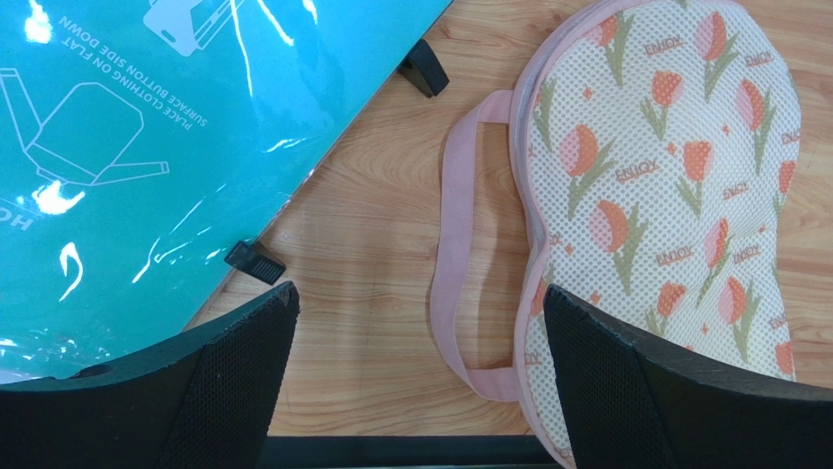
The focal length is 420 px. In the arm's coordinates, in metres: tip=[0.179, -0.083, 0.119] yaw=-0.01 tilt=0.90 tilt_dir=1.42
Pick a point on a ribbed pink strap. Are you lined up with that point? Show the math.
Ribbed pink strap: at (492, 383)
Where the gripper would land if lowered vertically: (390, 272)
Gap right in the picture ~ 0.068 m
Gap up in the picture ~ -0.072 m
Picture right, in the arm's axes = (cos(yaw), sin(yaw)) = (cos(-0.01), sin(-0.01)) = (1.000, -0.010)
Picture up, in the arm's axes = (-sin(yaw), cos(yaw)) = (0.010, 1.000)
Move = gap right * picture right + gap up * picture up = 0.068 * (1.000, -0.010) + (-0.072) * (0.010, 1.000) = (0.067, -0.073) m
New position = tip + move = (0.179, -0.083) + (0.067, -0.073) = (0.246, -0.156) m
Distance to move = sqrt(0.067**2 + (-0.073)**2) = 0.099 m
Lined up (within 0.02 m)? 0.099 >= 0.02, so no
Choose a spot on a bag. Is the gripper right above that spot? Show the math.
Bag: at (649, 111)
Where the gripper would land if lowered vertically: (390, 272)
Gap right in the picture ~ 0.147 m
Gap up in the picture ~ 0.095 m
Picture right, in the arm's axes = (cos(yaw), sin(yaw)) = (cos(-0.01), sin(-0.01)) = (1.000, -0.010)
Picture up, in the arm's axes = (-sin(yaw), cos(yaw)) = (0.010, 1.000)
Move = gap right * picture right + gap up * picture up = 0.147 * (1.000, -0.010) + 0.095 * (0.010, 1.000) = (0.148, 0.094) m
New position = tip + move = (0.179, -0.083) + (0.148, 0.094) = (0.327, 0.011) m
Distance to move = sqrt(0.148**2 + 0.094**2) = 0.175 m
Lined up (within 0.02 m)? 0.175 >= 0.02, so no
